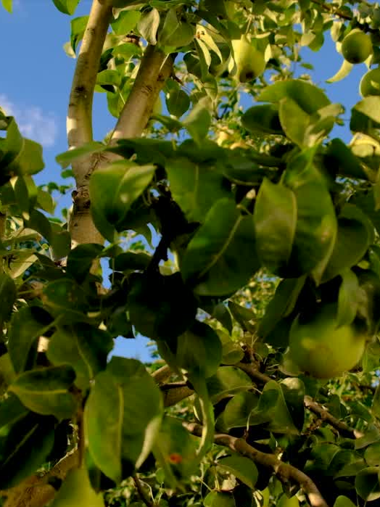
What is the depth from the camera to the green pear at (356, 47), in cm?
169.6
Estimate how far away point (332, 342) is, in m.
0.772
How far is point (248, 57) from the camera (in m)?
1.796
